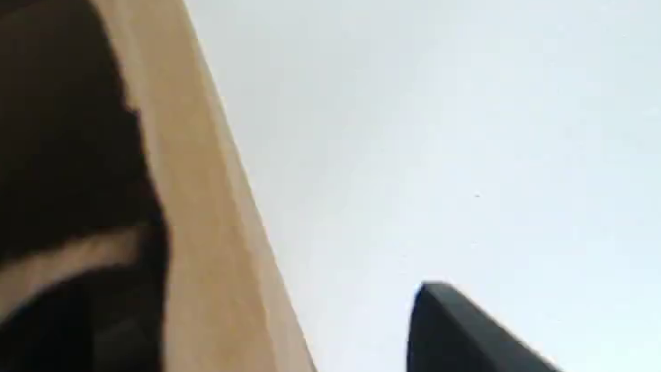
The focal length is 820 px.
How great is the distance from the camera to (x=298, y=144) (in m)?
0.352

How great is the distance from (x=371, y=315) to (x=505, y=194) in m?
0.075

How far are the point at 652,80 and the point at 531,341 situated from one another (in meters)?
0.116

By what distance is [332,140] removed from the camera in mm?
351

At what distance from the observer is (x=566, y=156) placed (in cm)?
34.6

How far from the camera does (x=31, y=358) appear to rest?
0.293 feet

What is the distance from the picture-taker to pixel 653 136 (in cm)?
34.4

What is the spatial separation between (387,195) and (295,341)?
2.85 inches

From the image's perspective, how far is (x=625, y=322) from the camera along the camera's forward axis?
343 mm

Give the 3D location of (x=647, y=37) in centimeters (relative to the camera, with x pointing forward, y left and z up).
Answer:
(34.5, -12.8, 6.0)

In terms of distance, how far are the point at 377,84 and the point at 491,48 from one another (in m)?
0.049

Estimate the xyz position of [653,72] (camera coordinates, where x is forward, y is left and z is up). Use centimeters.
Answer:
(34.4, -12.9, 4.6)

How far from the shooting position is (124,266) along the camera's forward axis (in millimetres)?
350

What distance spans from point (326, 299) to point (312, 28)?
4.58 inches

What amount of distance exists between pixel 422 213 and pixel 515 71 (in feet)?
0.231

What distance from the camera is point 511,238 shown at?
34.6 centimetres

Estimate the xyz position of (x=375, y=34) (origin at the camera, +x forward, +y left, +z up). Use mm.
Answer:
(351, -19, 65)

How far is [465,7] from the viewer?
34.9 cm
